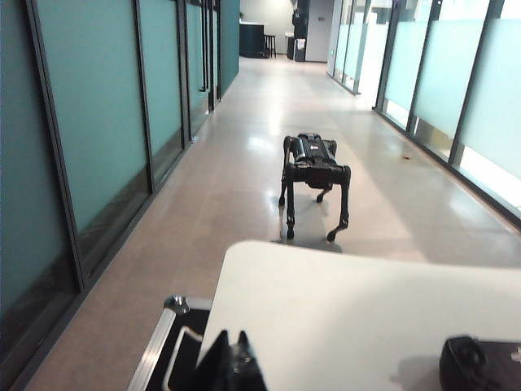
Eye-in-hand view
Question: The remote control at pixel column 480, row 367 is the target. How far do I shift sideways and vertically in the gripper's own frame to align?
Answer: 22.2 centimeters to the right / 25.2 centimeters down

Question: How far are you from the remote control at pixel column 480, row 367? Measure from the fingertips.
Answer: 38.1 centimeters

